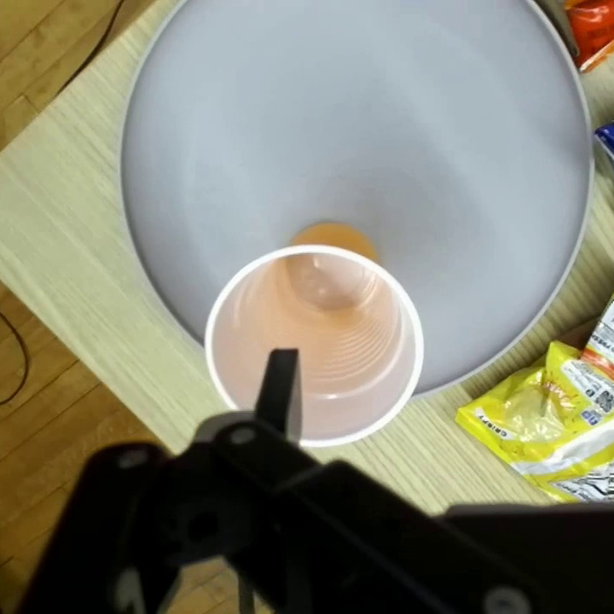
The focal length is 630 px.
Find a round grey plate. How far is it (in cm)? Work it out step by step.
Position in the image: (381, 116)
Endpoints: (123, 196), (587, 196)
Apparent span = 587 - 123 = 464 px
True span: about 26.3 cm
Depth = focal length * true span / apparent span = 630 * 26.3 / 464 = 35.7 cm
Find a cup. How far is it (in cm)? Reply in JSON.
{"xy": [313, 299], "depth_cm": 37.9}
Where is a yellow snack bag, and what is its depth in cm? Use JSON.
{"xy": [552, 420], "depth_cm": 36.0}
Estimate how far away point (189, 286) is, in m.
0.375
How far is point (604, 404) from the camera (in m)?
0.351
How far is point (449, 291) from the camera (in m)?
0.377
